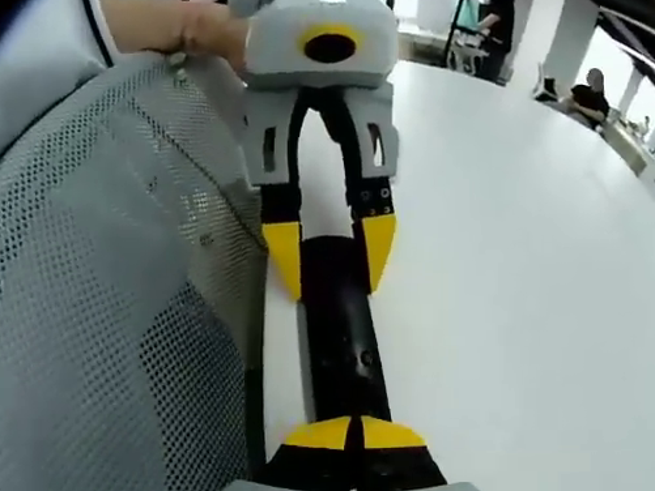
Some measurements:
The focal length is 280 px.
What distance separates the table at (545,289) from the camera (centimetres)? Roughly 17.9 centimetres from the viewpoint.
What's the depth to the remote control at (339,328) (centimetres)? Around 14.9 centimetres.
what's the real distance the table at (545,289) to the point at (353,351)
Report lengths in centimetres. They're about 17.8 centimetres apart.
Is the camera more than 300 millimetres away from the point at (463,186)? no
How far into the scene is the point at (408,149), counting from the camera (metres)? I'd say 0.291 metres.
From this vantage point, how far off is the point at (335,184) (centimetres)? 24.2 centimetres from the camera.
